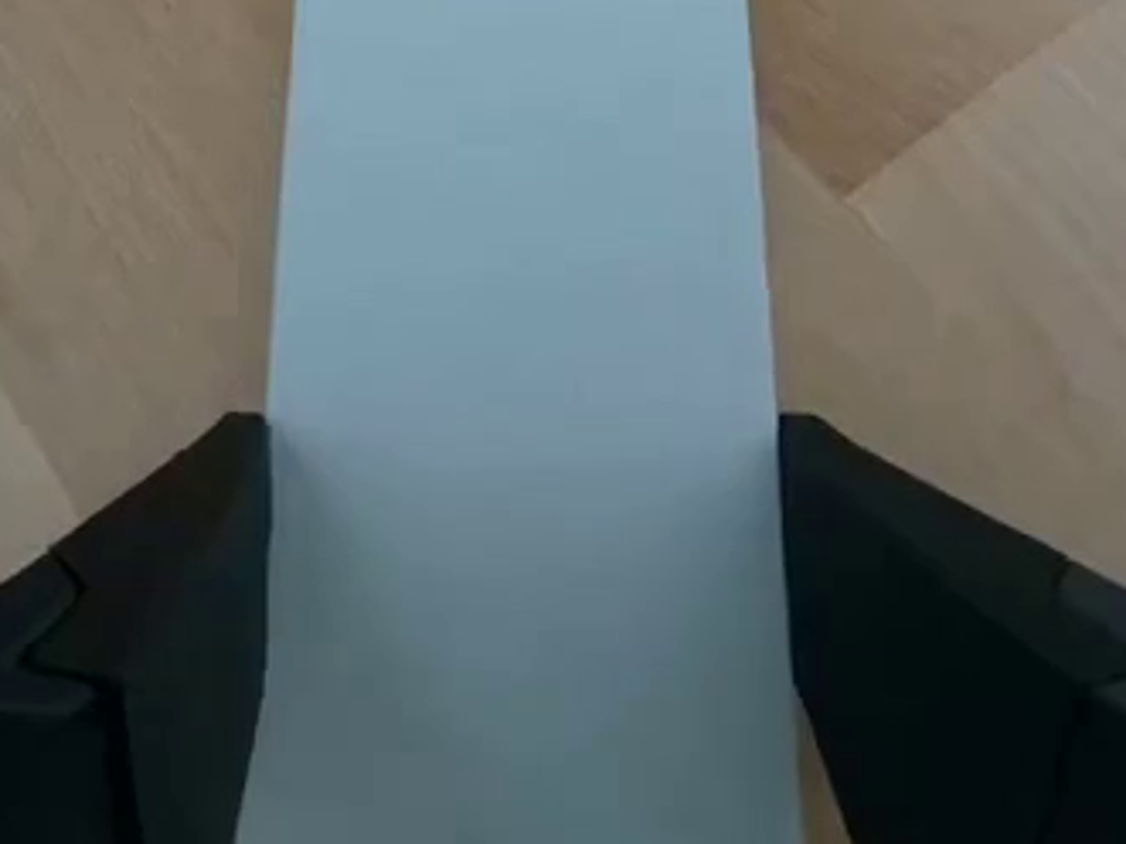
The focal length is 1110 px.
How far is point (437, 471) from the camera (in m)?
0.103
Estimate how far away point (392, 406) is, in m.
0.105
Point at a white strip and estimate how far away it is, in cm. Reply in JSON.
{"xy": [525, 736], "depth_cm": 9.5}
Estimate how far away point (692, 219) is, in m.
0.108
